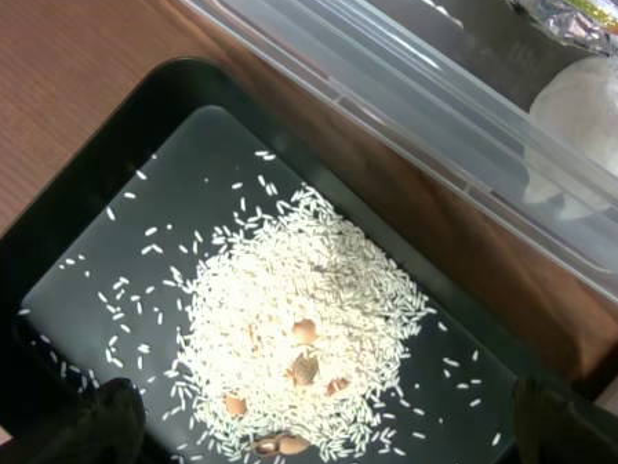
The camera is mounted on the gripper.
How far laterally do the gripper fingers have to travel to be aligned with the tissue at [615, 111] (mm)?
134 mm to the right or so.
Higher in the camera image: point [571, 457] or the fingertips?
The fingertips are higher in the camera image.
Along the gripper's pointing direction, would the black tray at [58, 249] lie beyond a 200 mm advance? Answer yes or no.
No
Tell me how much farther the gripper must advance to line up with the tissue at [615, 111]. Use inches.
Estimated 5.4 in.
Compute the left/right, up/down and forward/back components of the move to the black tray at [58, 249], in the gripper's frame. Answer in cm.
It's 14.1 cm to the left, 3.5 cm down and 14.1 cm forward.
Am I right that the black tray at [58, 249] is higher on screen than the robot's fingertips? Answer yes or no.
Yes.
